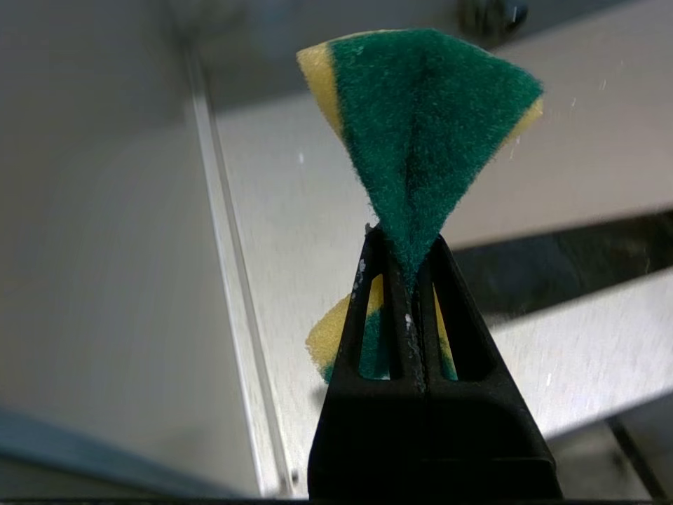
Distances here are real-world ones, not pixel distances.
What distance is there between pixel column 266, row 447 and pixel column 294, row 429? Roughly is fine.
approximately 3 cm
Hey, which is nearer the camera, pixel column 575, row 479 or pixel column 653, row 311?
pixel column 653, row 311
Which would the camera see as farther away: pixel column 303, row 257 or pixel column 210, row 474?
pixel column 303, row 257
How far away from the viewer does pixel column 266, row 447 sit? Roughly is fine.
approximately 37 cm
